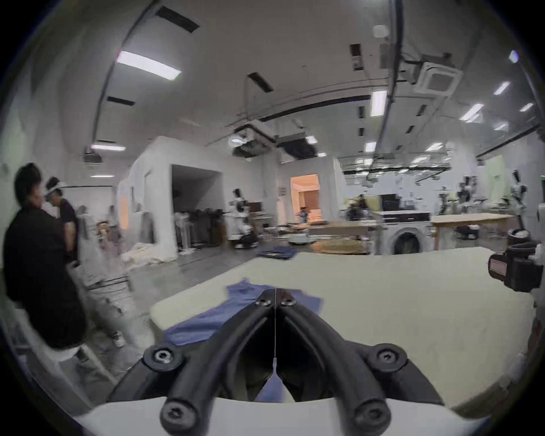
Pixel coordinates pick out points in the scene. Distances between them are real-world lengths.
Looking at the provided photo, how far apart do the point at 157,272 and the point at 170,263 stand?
53.3cm

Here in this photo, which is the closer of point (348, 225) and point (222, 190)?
point (348, 225)

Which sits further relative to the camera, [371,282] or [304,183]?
[304,183]

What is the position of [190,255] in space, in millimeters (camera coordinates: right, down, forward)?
(-2054, 914, 3654)

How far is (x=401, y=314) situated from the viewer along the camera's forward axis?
0.364 meters

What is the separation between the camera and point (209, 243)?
4.791 m

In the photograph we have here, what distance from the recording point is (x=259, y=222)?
5.048 metres

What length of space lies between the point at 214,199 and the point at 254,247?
2.375 metres

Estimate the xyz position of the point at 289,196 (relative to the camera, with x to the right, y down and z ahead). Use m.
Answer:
(0.735, -0.968, 6.966)

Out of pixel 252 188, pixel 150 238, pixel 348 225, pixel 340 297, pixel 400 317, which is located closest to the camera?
pixel 400 317

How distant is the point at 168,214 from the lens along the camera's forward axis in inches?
135.33

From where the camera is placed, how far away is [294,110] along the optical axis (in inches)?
145.35

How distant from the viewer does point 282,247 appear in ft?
4.431

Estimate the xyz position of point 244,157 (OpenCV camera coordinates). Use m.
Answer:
(-1.190, -2.592, 6.449)

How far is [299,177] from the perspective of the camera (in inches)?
268.86

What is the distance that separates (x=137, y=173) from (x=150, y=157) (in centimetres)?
112.0

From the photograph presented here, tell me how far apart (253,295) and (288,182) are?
6674mm

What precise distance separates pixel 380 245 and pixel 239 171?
539.0 cm

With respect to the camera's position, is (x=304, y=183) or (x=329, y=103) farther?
(x=304, y=183)

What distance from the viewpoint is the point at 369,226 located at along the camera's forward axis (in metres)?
1.502

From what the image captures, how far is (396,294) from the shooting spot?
0.487 meters

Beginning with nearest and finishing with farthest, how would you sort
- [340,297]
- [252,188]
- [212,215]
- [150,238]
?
[340,297], [150,238], [212,215], [252,188]

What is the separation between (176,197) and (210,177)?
6.336 feet
